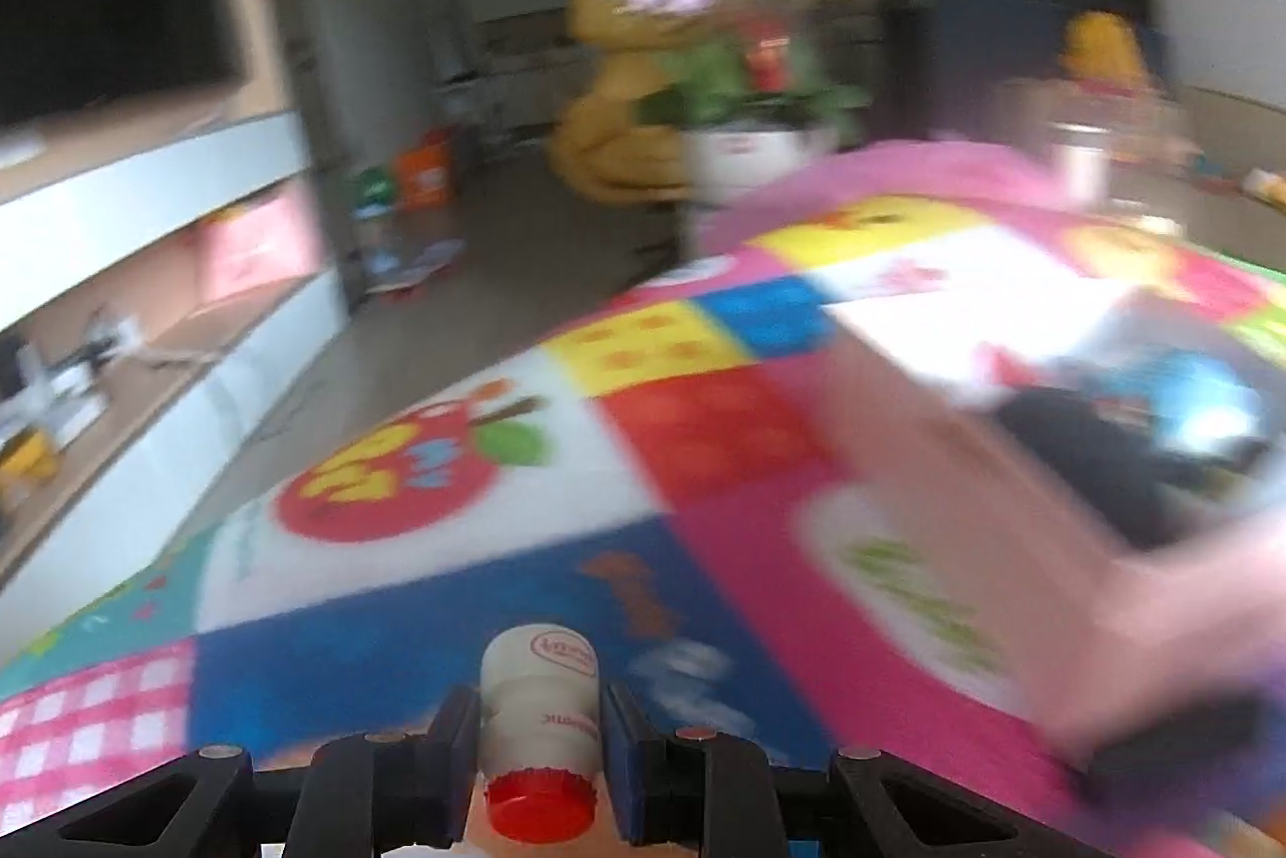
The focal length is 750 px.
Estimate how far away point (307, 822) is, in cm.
7.8
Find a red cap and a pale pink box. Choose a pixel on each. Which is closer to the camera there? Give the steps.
Red cap: at (540, 807), depth: about 11.8 cm
Pale pink box: at (1108, 635), depth: about 14.4 cm
Depths: 11.8 < 14.4
Answer: red cap
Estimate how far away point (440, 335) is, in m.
2.030
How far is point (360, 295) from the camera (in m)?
2.410
